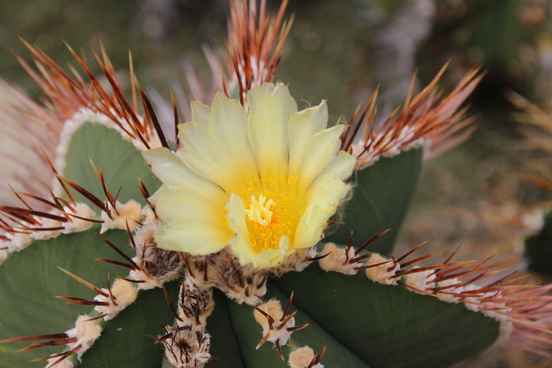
what depth is the yellow petal @ (232, 138) at 26.9cm
What's the distance to the yellow flower @ (250, 178) from the camera position? 27.9cm
What is the distance between the camera and the white wool tuft @ (277, 317)? 26.8cm
Along the viewing direction, how far away is the flower center @ (270, 212)? 25.9cm
